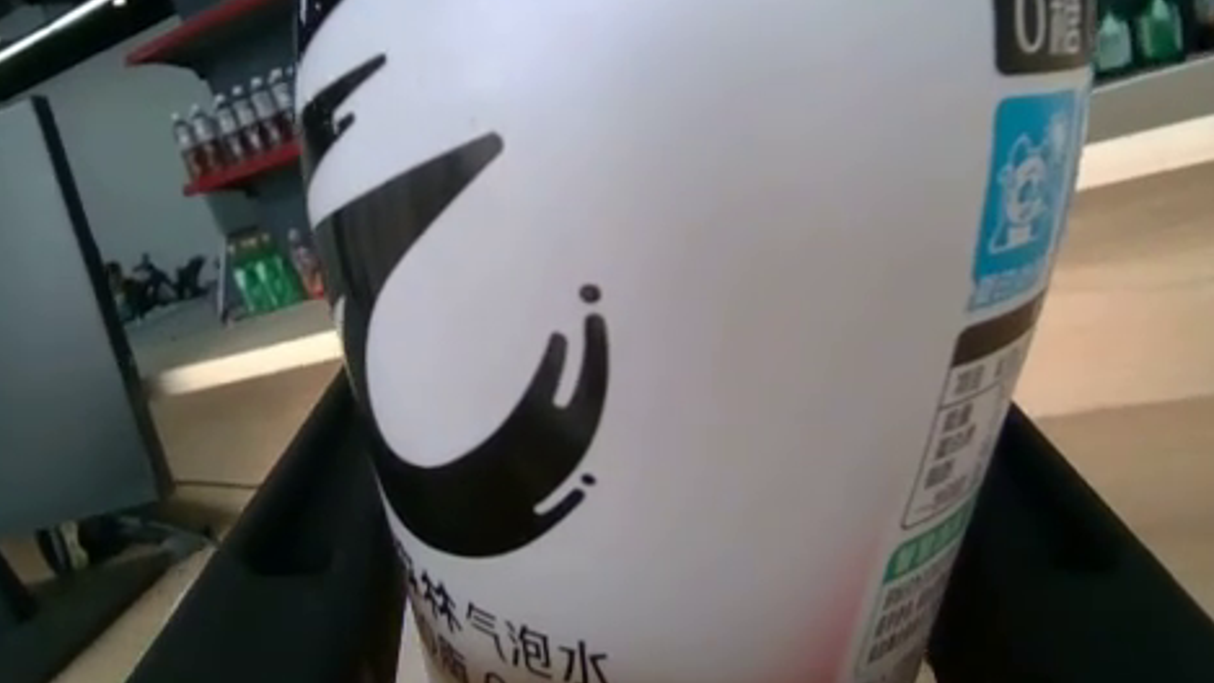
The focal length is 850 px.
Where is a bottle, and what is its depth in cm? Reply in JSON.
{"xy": [669, 329], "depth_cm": 6.1}
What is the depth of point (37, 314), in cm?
56.6
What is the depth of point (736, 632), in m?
0.073
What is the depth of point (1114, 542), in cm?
8.2
